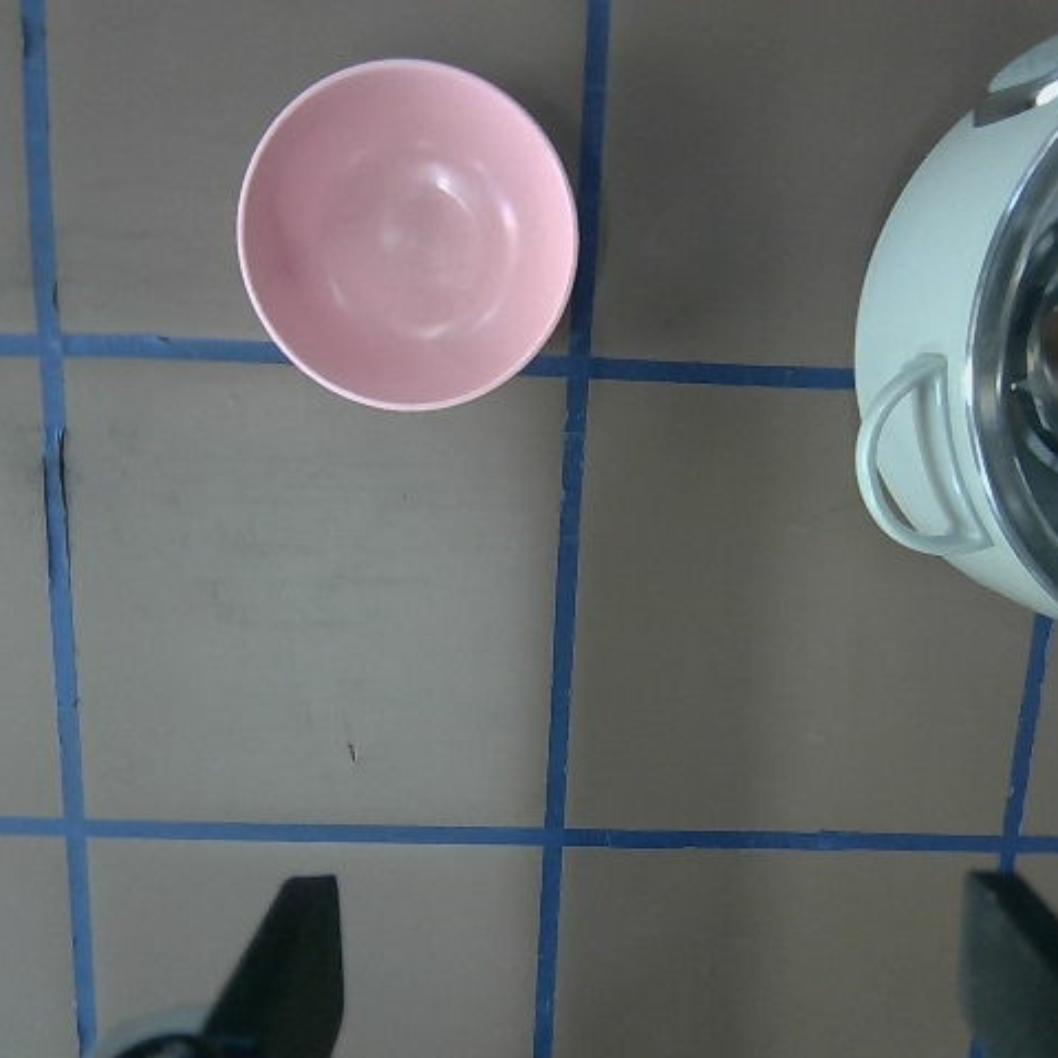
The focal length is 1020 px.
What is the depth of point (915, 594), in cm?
50.3
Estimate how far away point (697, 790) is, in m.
0.520
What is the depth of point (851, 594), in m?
0.501
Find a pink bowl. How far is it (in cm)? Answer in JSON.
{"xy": [411, 232], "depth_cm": 44.6}
